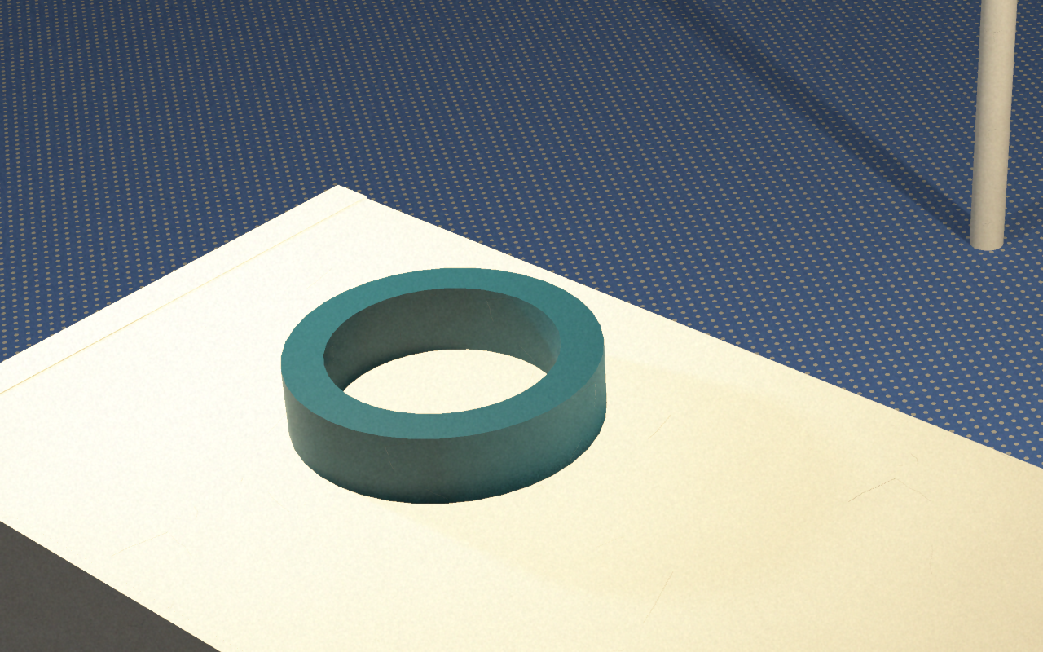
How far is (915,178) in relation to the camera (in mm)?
2103

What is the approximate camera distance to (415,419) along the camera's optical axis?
2.371ft

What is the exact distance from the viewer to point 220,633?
677 mm

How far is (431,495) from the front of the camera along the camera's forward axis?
0.724 metres

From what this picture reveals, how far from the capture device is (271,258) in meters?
0.863

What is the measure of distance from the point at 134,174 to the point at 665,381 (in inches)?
58.36

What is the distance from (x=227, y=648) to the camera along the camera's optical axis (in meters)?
0.671

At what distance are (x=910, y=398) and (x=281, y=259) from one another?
1.018 metres

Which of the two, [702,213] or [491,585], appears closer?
[491,585]

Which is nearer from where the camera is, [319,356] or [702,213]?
[319,356]

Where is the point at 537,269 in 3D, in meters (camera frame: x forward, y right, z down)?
(0.846, 0.006, -0.020)

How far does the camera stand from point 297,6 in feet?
8.225

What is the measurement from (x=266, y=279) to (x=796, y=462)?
22.0 cm

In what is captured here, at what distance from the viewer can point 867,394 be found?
1.810 meters

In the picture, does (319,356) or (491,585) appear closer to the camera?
(491,585)

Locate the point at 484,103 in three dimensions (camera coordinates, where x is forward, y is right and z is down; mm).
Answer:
(2283, -36, -214)

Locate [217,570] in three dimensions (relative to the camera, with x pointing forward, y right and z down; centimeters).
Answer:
(70.3, -9.0, 7.2)

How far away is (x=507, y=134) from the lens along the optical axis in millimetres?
2222

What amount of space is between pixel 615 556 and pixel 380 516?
0.247ft

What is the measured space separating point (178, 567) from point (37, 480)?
7.1 centimetres

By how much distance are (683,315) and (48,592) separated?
4.037 feet

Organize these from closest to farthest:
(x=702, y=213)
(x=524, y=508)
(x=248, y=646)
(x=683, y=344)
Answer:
(x=248, y=646), (x=524, y=508), (x=683, y=344), (x=702, y=213)

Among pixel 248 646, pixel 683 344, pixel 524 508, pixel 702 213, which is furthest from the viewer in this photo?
pixel 702 213
